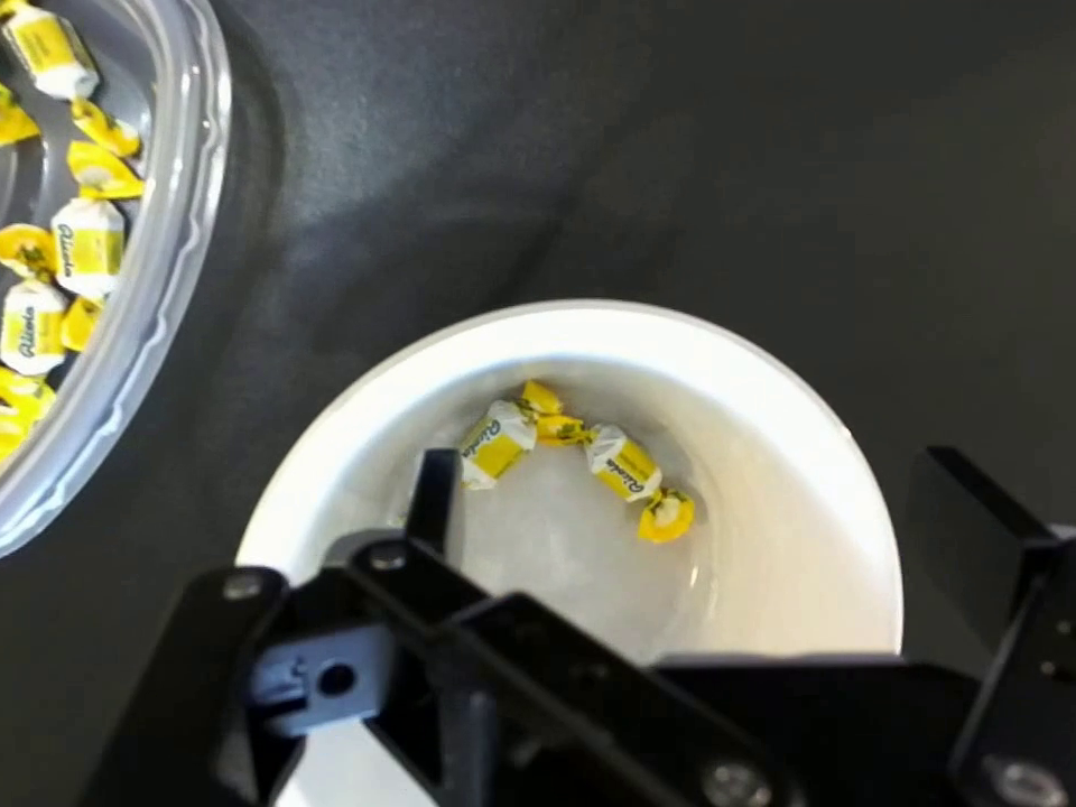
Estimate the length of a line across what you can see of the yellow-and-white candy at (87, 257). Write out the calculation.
Physical size ≈ 2.6 cm
Opposite edges: (87, 198), (87, 297)
Apparent size = 297 - 198 = 99 px
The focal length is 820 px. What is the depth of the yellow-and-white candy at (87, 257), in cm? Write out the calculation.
Distance = focal length × physical size / apparent size = 820 × 2.6 / 99 = 21.5 cm
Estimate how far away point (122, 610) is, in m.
0.26
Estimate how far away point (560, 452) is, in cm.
25.5
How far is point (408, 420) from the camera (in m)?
0.20
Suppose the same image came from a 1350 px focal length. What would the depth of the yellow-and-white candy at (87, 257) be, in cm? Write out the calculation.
Distance = focal length × physical size / apparent size = 1350 × 2.6 / 99 = 35.5 cm
